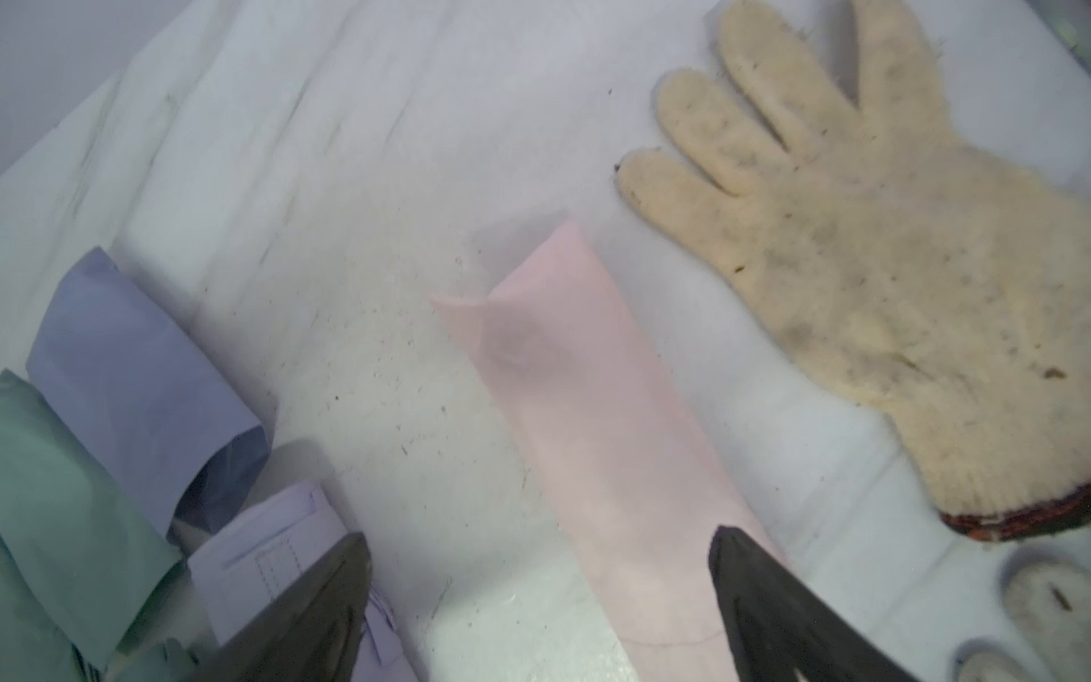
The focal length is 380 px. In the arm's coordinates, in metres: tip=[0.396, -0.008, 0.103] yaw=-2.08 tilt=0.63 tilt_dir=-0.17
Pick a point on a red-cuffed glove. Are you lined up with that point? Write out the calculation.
Red-cuffed glove: pixel (856, 265)
Where the gripper would land if lowered vertically: (583, 477)
Error right in the picture ≈ 0.109 m
Error up in the picture ≈ 0.084 m
Picture right, in the arm's axes = (cos(yaw), sin(yaw)) = (cos(-2.08), sin(-2.08)) = (-0.487, -0.873)
Picture up, in the arm's axes = (-sin(yaw), cos(yaw)) = (0.873, -0.487)
Move = error right * picture right + error up * picture up = 0.109 * (-0.487, -0.873) + 0.084 * (0.873, -0.487) = (0.020, -0.136) m
New position = tip + move = (0.396, -0.008) + (0.020, -0.136) = (0.416, -0.144) m
Distance to move = sqrt(0.020^2 + (-0.136)^2) = 0.137 m
Lined up (within 0.02 m)? 0.137 >= 0.02, so no
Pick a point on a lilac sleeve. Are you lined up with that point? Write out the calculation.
Lilac sleeve: pixel (136, 383)
Where the gripper would land if lowered vertically: (583, 477)
Error right in the picture ≈ -0.247 m
Error up in the picture ≈ 0.038 m
Picture right, in the arm's axes = (cos(yaw), sin(yaw)) = (cos(-2.08), sin(-2.08)) = (-0.487, -0.873)
Picture up, in the arm's axes = (-sin(yaw), cos(yaw)) = (0.873, -0.487)
Move = error right * picture right + error up * picture up = -0.247 * (-0.487, -0.873) + 0.038 * (0.873, -0.487) = (0.153, 0.197) m
New position = tip + move = (0.396, -0.008) + (0.153, 0.197) = (0.549, 0.189) m
Distance to move = sqrt(0.153^2 + 0.197^2) = 0.249 m
Lined up (within 0.02 m)? 0.249 >= 0.02, so no
